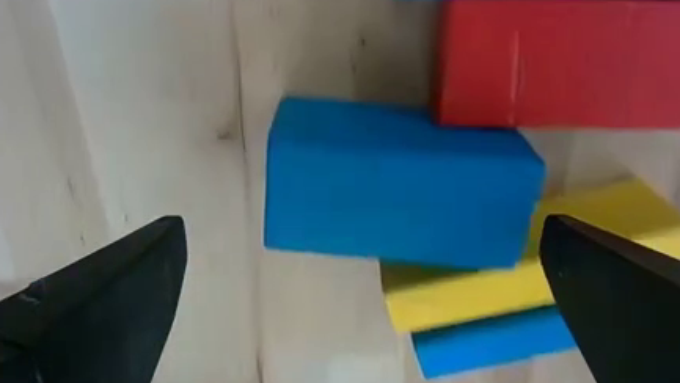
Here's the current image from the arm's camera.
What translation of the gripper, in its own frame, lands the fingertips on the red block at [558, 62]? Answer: The TCP reaches the red block at [558, 62] after a tool-frame translation of 1.6 inches right, 1.4 inches up and 0.6 inches forward.
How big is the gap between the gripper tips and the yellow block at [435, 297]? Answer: Something like 1.2 inches.
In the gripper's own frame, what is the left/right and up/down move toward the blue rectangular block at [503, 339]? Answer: It's 1.4 inches right and 1.4 inches down in the gripper's frame.
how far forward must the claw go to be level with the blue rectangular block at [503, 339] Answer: 0.4 inches from the fingertips.
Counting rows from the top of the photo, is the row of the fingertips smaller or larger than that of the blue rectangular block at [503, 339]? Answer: The row number is smaller for the fingertips.
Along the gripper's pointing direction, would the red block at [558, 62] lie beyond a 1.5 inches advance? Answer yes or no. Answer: No
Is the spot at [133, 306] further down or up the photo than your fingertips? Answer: In the photo, the spot at [133, 306] appears further down.
